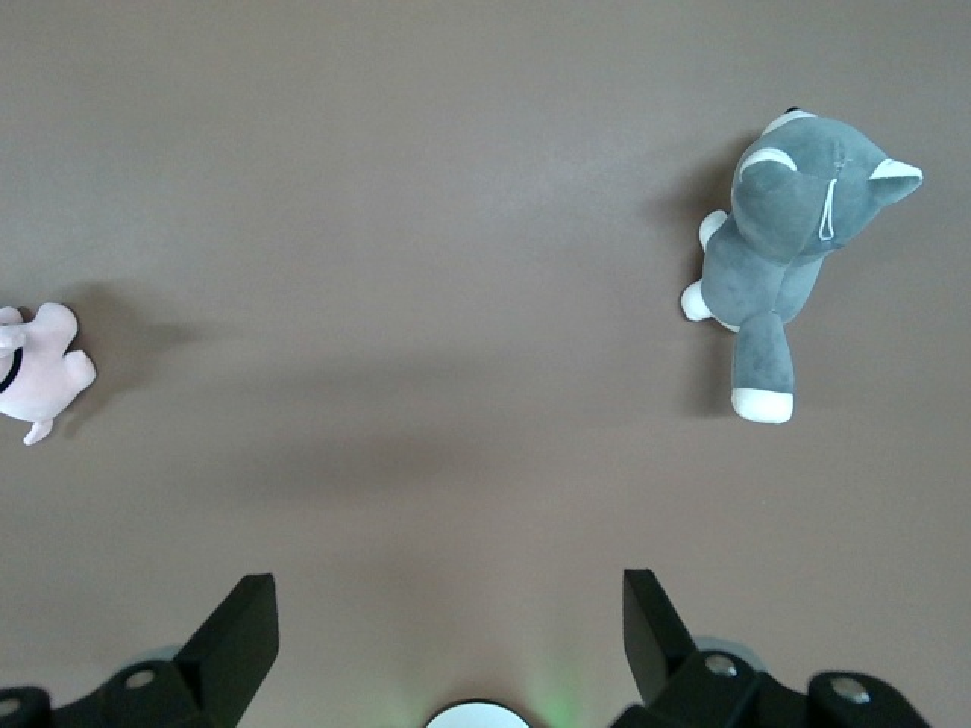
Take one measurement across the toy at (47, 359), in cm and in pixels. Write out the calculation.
True span ≈ 14.0 cm
Opposite edges: (47, 304), (47, 434)
Apparent span = 434 - 304 = 130 px
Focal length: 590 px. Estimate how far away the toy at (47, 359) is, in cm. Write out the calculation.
Depth = focal length * true span / apparent span = 590 * 14.0 / 130 = 63.5 cm
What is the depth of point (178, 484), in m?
0.658
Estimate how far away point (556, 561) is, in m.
0.669
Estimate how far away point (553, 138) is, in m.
0.587
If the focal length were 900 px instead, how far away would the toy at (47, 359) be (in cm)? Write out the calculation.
Depth = focal length * true span / apparent span = 900 * 14.0 / 130 = 96.9 cm
